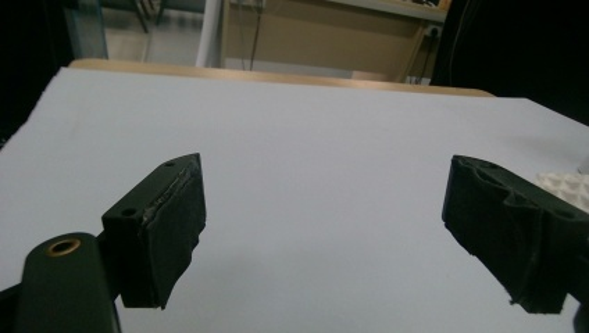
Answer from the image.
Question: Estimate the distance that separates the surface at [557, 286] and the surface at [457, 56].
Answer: It's about 1621 mm.

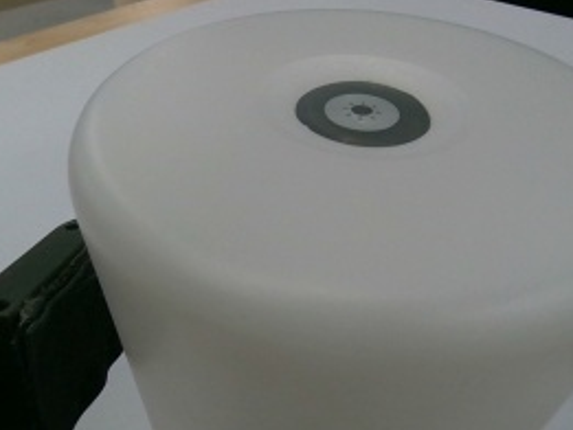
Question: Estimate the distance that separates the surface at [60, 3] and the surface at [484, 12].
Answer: It's about 1539 mm.

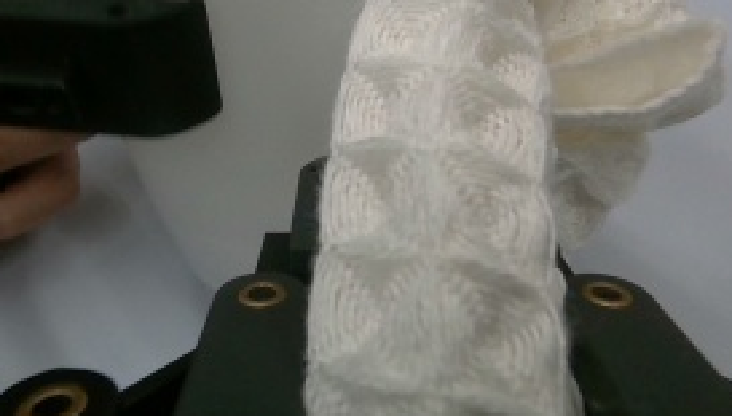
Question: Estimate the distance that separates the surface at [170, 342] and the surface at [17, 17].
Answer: It's about 125 mm.

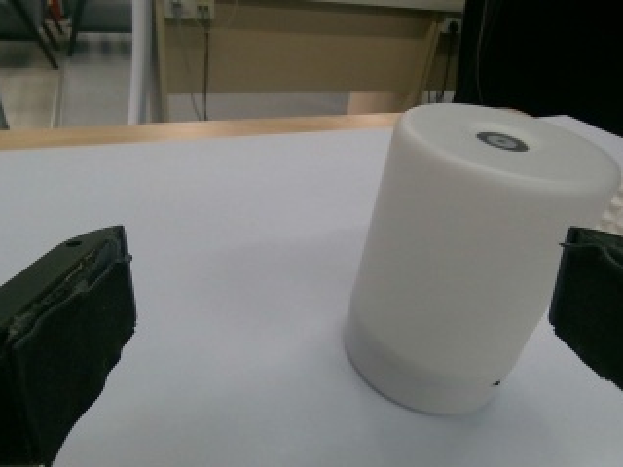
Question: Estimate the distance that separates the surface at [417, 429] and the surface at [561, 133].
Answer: It's about 144 mm.

